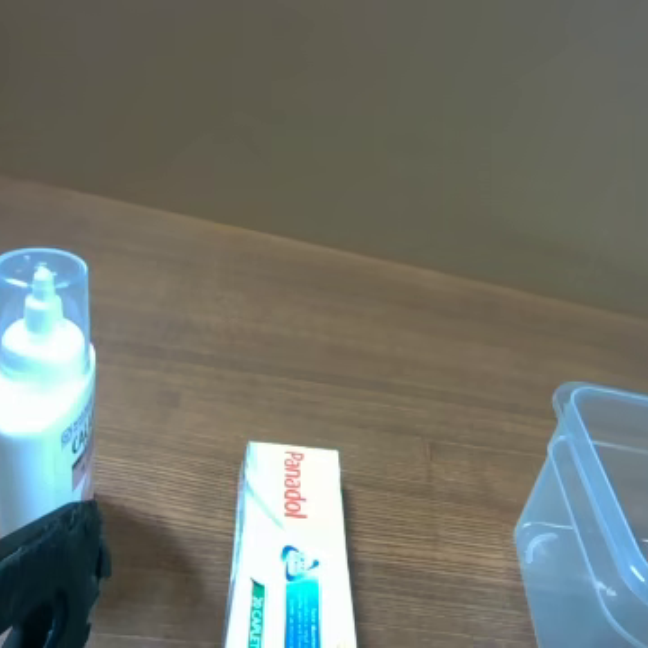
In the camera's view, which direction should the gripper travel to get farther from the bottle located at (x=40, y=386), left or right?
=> Right.
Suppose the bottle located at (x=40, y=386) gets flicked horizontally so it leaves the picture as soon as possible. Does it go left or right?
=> Left.
